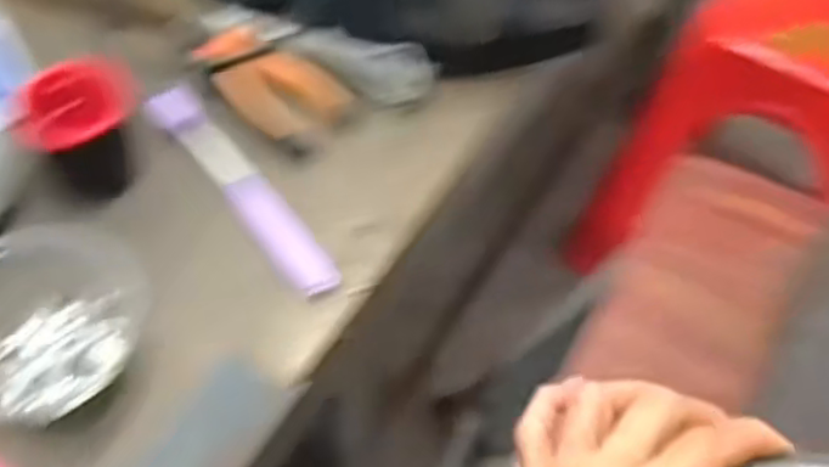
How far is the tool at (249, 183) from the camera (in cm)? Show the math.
Edges: (160, 92), (329, 292)
Actual span parallel to the image plane: about 16.3 cm
Apparent span = sqrt((329 - 160)^2 + (292 - 92)^2) = 262 px
Focal length: about 820 px
Depth = focal length * actual span / apparent span = 820 * 16.3 / 262 = 51.0 cm
